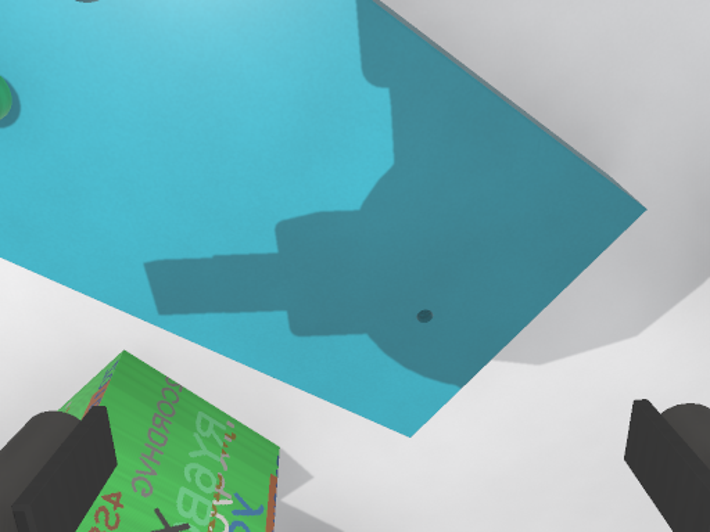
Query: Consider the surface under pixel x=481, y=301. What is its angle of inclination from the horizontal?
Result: Approximately 0 deg
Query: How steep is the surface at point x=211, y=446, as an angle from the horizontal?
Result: Approximately 90 deg
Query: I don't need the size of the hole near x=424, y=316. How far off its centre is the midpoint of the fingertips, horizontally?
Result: Approximately 3.2 centimetres
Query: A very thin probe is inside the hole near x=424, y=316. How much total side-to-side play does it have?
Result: Approximately 0.4 centimetres
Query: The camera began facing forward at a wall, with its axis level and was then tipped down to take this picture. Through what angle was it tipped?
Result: Approximately 58 deg
